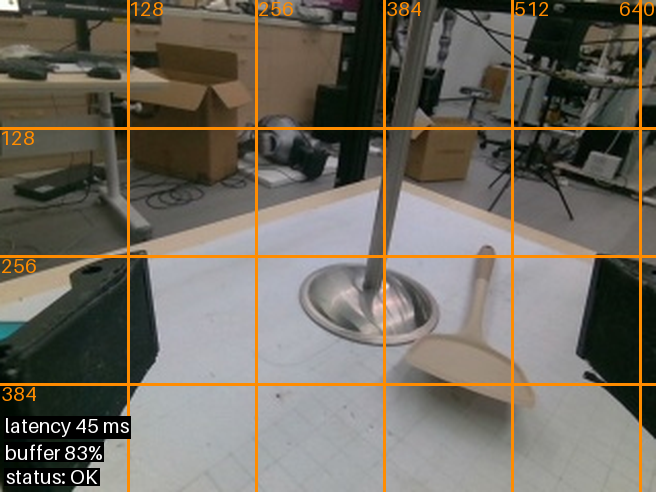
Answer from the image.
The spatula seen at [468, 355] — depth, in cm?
39.0 centimetres.
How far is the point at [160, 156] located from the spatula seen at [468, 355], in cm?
244.0 centimetres.
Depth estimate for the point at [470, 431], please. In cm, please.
34.1 centimetres.
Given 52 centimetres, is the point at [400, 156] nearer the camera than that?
Yes.
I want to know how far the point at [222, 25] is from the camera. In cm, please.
275.1 centimetres.
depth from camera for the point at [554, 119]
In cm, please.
374.9 centimetres.
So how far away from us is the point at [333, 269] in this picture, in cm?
52.0 centimetres.
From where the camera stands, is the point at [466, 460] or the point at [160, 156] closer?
The point at [466, 460].
